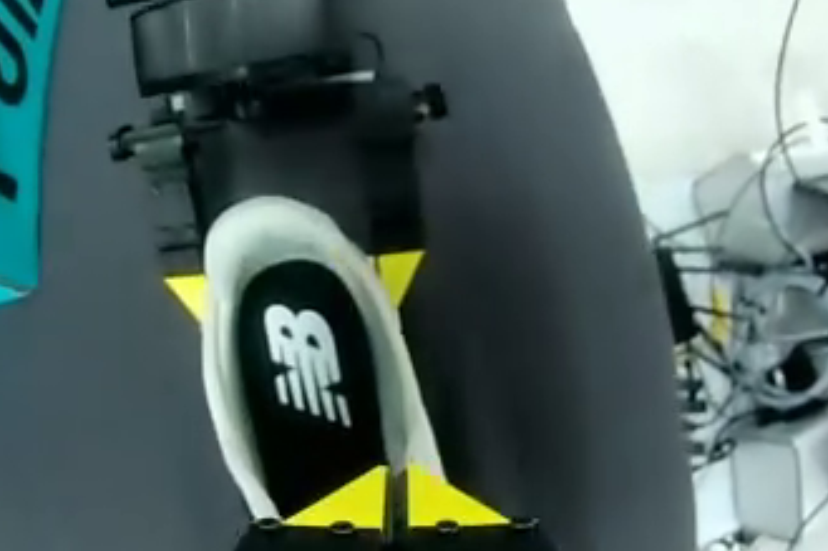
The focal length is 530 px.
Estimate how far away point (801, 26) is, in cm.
138.9
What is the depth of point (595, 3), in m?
1.280
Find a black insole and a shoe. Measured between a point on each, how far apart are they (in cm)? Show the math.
Black insole: at (303, 335), depth: about 23.6 cm
Shoe: at (313, 393), depth: about 23.3 cm
Gap across the image: about 2.6 cm
Depth gap = 23.6 - 23.3 = 0.3 cm
Distance = sqrt(gap across the image^2 + depth gap^2) = sqrt(2.6^2 + 0.3^2) = 2.6 cm
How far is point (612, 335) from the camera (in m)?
0.290
